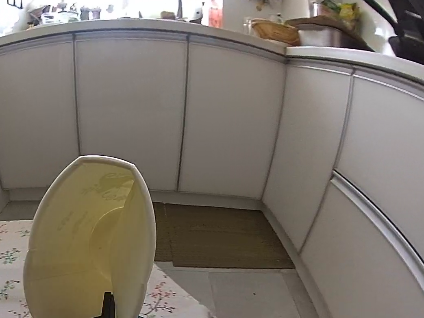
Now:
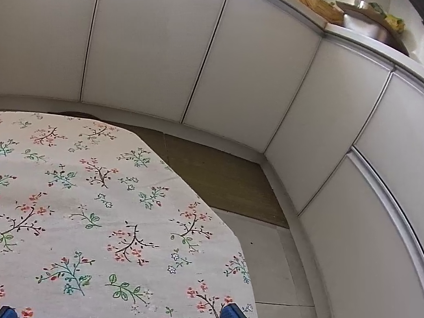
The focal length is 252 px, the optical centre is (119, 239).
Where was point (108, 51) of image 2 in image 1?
[97, 138]
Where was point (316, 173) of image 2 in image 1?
[307, 208]
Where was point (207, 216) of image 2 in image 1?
[171, 293]
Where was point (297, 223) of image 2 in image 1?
[300, 262]
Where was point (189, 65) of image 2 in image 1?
[171, 135]
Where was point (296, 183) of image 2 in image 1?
[293, 223]
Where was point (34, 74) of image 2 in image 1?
[38, 168]
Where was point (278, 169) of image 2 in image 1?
[276, 212]
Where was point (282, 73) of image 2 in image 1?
[259, 116]
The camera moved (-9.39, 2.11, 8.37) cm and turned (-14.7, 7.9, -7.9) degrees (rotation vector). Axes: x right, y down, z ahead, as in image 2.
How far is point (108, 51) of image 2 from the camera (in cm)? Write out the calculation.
In image 1: (97, 138)
Lens distortion: too large to triangulate
Estimated depth: about 68.4 cm
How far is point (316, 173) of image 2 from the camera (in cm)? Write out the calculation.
In image 1: (307, 208)
Lens distortion: too large to triangulate
Estimated depth: about 61.2 cm
